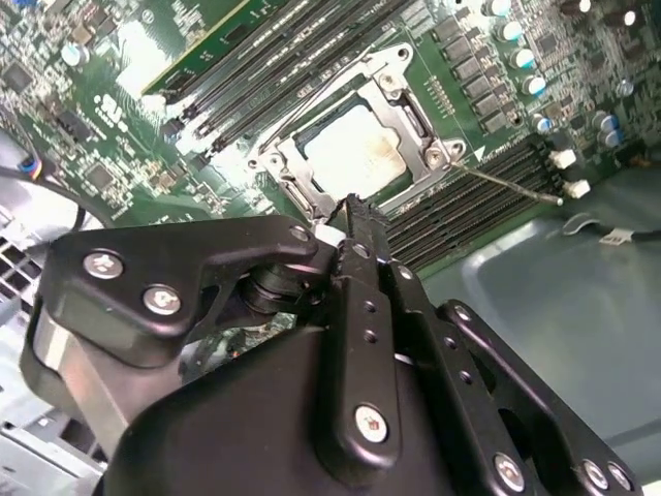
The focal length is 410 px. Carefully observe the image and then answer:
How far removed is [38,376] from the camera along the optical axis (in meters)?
0.076

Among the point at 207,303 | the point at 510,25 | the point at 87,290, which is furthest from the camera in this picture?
the point at 510,25

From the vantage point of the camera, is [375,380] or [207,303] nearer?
[375,380]

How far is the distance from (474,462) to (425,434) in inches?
0.44

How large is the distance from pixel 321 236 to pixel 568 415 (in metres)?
0.081

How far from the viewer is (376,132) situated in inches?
8.08

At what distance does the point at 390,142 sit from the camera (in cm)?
20.8

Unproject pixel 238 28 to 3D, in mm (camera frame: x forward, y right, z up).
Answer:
(173, -38, 92)

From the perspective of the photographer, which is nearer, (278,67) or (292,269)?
(292,269)

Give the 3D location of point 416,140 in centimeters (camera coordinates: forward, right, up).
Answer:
(20.7, 4.5, 5.4)

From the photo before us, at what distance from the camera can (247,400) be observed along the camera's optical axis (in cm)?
6.4

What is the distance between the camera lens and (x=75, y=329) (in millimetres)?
66

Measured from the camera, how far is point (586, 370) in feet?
0.517

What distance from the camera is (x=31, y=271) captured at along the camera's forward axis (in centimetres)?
25.4

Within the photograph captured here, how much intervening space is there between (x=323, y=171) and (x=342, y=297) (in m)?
0.133

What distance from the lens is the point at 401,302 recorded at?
0.359ft

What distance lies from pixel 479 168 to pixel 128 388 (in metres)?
0.203
